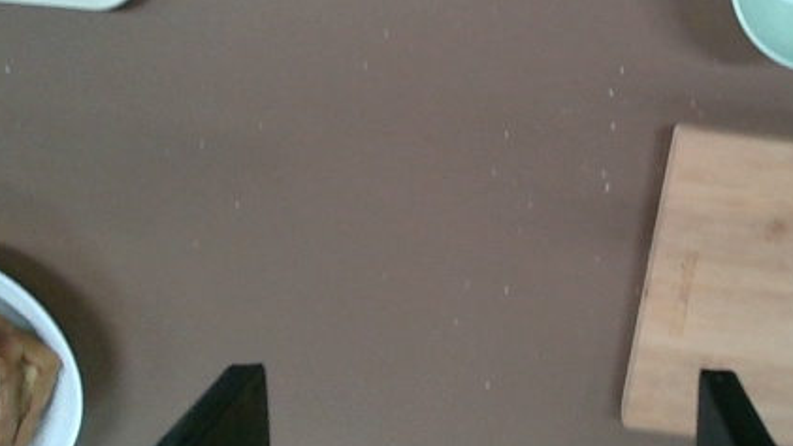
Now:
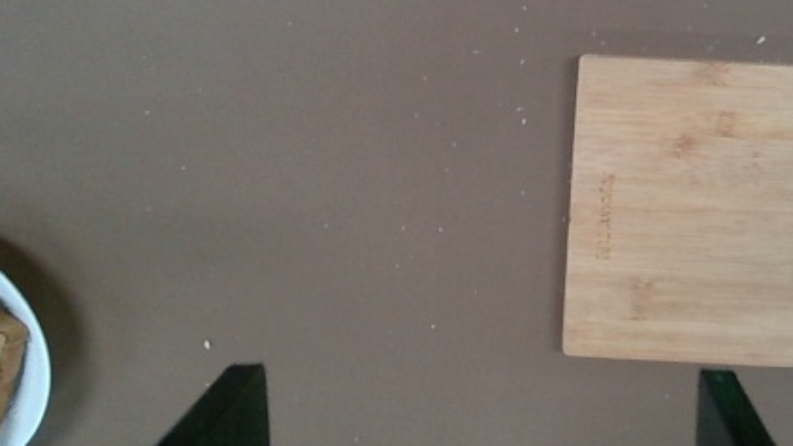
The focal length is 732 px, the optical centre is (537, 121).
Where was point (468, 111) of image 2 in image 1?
[549, 173]
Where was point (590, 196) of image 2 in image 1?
[671, 272]
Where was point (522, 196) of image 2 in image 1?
[597, 264]
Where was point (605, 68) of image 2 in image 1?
[702, 143]
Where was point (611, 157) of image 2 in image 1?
[697, 234]
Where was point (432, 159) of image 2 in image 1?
[505, 218]
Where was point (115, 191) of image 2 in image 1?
[161, 222]
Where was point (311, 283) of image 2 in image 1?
[364, 332]
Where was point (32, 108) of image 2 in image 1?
[78, 129]
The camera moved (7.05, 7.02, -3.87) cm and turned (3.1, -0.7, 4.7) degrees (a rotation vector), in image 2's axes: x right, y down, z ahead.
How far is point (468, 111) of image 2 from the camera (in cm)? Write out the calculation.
In image 1: (549, 173)
Lens distortion: small
Without the rotation = (549, 173) rotated by (-3.1, 0.7, -4.7) degrees = (564, 211)
Parallax in y = 211 - 111 = 100 px
Pixels from centre = 211 - 121 = 90 px
Depth = (focal length * move down - pixels from centre * move ahead) / parallax = (732 * 7.02 - 90 * (-3.87)) / 100 = (5138.64 - (-348.3)) / 100 = 5486.94 / 100 = 54.9 cm
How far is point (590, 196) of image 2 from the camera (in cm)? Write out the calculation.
In image 1: (671, 272)
Lens distortion: small
Without the rotation = (671, 272) rotated by (-3.1, 0.7, -4.7) degrees = (696, 302)
Parallax in x = 696 - 590 = 106 px
Pixels from centre = 696 - 537 = 159 px
Depth = (focal length * move right - pixels from centre * move ahead) / parallax = (732 * 7.05 - 159 * (-3.87)) / 106 = (5160.6 - (-615.33)) / 106 = 5775.93 / 106 = 54.5 cm
